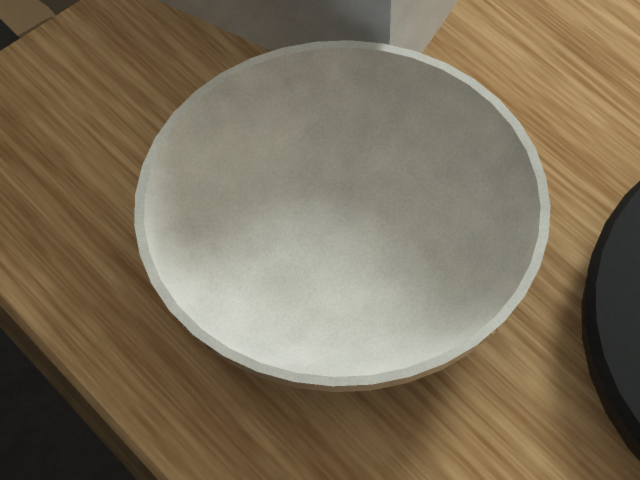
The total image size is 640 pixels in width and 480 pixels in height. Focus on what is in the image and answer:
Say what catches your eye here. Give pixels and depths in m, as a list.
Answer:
- bowl [342, 215]: 0.498 m

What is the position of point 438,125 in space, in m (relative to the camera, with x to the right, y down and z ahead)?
(0.039, -0.038, 0.501)

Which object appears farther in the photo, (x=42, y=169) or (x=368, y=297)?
(x=42, y=169)

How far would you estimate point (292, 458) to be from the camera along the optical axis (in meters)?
0.46

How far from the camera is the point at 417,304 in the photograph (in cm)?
48.0

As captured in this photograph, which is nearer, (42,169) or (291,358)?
(291,358)

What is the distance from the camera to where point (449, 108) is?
49.8 cm

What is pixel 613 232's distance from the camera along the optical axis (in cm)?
48.1

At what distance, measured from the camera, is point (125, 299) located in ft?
1.60

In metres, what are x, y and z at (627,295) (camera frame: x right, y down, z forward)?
(0.095, 0.017, 0.469)

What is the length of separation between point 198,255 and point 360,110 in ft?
0.25

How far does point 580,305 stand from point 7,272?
0.605 ft

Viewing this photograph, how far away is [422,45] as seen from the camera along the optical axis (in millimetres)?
536

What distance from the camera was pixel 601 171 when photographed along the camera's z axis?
1.676 feet

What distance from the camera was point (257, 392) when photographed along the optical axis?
0.47 meters

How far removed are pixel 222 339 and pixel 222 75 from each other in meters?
0.09

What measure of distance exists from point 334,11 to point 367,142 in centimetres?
4.5

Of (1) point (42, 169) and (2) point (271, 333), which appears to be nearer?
(2) point (271, 333)
